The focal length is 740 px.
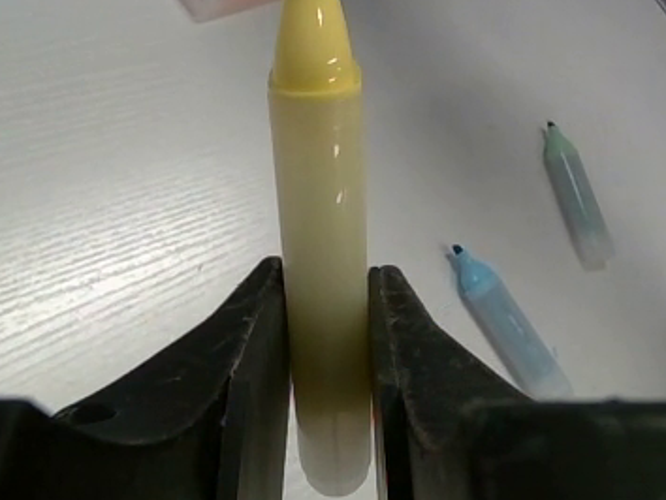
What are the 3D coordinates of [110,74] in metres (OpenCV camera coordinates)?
(-0.111, -0.088, 0.367)

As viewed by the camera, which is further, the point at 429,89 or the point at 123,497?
the point at 429,89

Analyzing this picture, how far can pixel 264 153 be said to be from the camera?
388 millimetres

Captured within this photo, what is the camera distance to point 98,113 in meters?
0.355

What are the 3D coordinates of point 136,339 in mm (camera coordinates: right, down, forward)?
(-83, 37, 319)

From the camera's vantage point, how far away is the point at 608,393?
0.427 metres

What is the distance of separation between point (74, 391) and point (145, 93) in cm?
15.3

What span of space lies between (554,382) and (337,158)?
0.324 metres

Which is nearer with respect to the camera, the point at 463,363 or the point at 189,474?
the point at 189,474

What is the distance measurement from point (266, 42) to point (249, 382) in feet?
1.173

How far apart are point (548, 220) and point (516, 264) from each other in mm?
48

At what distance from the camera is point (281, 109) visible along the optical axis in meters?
0.109

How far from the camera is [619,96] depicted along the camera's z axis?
562mm

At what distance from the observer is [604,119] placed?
1.774 ft

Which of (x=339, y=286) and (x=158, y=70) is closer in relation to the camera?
(x=339, y=286)

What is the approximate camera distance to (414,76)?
18.35 inches

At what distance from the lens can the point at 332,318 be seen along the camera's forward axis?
122 millimetres

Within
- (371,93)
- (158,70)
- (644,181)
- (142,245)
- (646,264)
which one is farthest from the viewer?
(644,181)

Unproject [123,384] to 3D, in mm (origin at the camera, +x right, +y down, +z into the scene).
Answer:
(-23, 15, 85)

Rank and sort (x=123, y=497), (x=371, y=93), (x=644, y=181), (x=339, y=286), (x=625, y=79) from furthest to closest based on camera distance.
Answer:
(x=625, y=79) → (x=644, y=181) → (x=371, y=93) → (x=339, y=286) → (x=123, y=497)

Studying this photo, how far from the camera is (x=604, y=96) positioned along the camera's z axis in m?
0.553

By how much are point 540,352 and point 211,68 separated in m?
0.236
